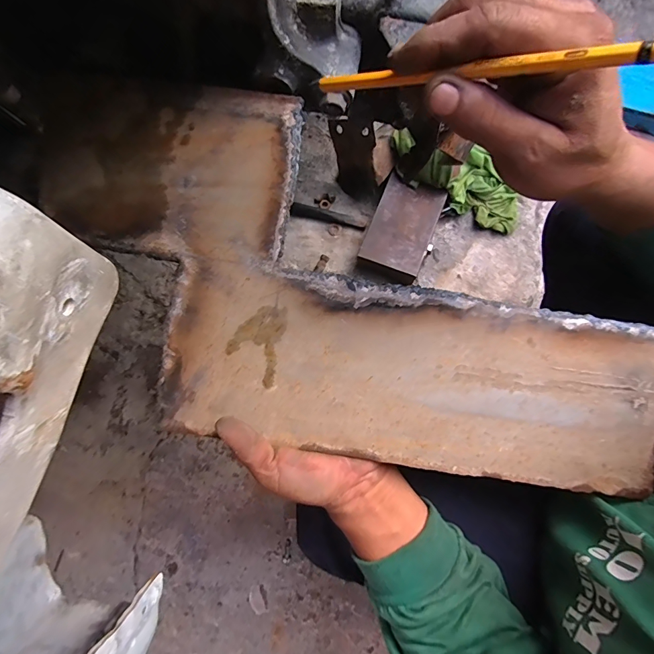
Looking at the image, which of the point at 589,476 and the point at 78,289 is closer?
the point at 78,289

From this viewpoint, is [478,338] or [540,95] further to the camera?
[478,338]

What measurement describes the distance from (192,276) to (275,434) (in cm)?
13.5

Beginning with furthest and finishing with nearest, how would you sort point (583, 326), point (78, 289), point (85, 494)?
point (85, 494) > point (583, 326) > point (78, 289)

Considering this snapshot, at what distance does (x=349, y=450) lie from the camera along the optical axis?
29.1 centimetres

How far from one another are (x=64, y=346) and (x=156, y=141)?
19.7 centimetres

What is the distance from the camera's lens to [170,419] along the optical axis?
0.299 m

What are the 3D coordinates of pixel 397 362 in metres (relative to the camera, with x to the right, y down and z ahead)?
(0.053, 0.026, 0.282)

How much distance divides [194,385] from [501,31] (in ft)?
0.925

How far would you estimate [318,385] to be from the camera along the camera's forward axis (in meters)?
0.288

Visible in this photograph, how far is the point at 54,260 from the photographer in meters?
0.135

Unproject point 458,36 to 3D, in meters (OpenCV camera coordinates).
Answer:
(0.058, -0.127, 0.162)

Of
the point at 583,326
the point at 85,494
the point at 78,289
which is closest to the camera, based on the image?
the point at 78,289

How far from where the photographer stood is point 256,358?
291 millimetres

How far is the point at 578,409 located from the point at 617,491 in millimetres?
72

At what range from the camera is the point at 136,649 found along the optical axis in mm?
278

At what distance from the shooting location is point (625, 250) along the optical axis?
0.283 metres

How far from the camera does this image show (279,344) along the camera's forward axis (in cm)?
28.7

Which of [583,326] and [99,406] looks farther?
[99,406]

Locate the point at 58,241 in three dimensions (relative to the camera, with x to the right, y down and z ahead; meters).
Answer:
(-0.091, -0.029, 0.133)

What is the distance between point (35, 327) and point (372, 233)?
576 mm

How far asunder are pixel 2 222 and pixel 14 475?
96mm

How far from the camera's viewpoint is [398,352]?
28.1 cm
